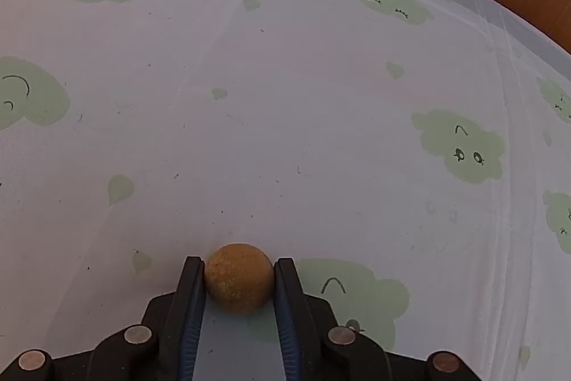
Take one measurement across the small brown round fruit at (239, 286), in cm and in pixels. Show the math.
Physical size ≈ 2.4 cm
Edges: (239, 243), (239, 313)
Size in pixels = 313 − 243 = 70 px
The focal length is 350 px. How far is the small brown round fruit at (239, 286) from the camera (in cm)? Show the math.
Distance from the camera = focal length × physical size ÷ size in pixels = 350 × 2.4 ÷ 70 = 12.0 cm
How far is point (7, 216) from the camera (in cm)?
12.2
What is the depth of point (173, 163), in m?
0.141
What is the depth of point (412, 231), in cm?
13.9
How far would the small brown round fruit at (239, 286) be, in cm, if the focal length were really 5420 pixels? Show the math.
Distance from the camera = focal length × physical size ÷ size in pixels = 5420 × 2.4 ÷ 70 = 185.8 cm
